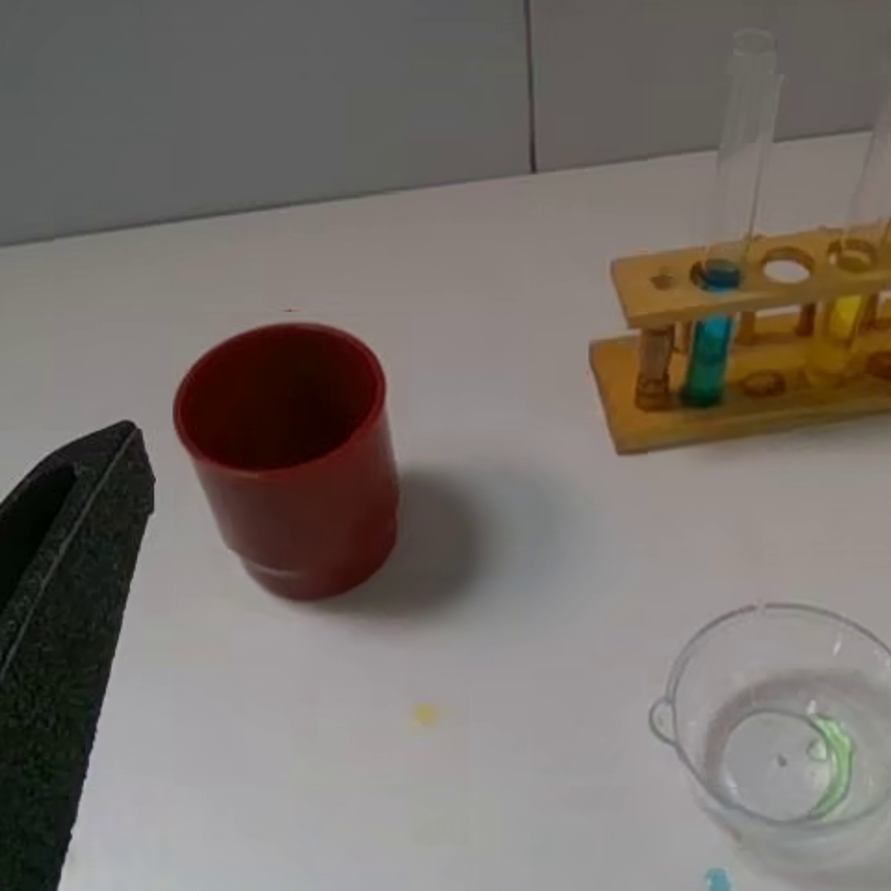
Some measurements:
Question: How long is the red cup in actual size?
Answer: 0.111 m

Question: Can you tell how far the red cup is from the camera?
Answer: 0.502 m

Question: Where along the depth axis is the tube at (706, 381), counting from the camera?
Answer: 0.537 m

